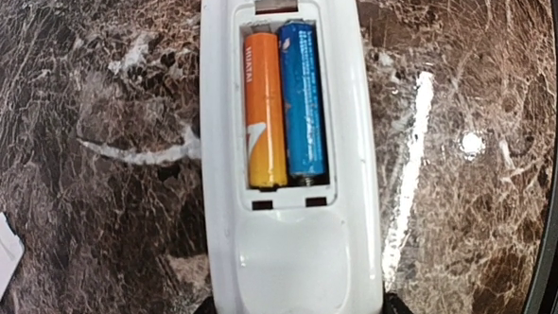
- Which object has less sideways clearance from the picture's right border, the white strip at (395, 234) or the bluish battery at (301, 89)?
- the white strip
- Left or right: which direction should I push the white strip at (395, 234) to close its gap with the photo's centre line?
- left
